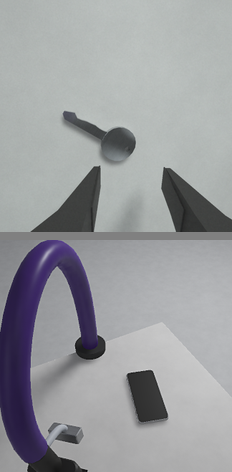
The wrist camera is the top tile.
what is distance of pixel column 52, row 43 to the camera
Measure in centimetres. That's 10 cm.
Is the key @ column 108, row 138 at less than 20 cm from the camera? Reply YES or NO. YES
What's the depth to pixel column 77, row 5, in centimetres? The camera is 9 cm from pixel column 77, row 5.
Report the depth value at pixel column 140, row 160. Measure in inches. 5 in or so.
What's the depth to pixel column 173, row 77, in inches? It's about 5 in away.
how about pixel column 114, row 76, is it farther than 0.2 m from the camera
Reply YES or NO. NO
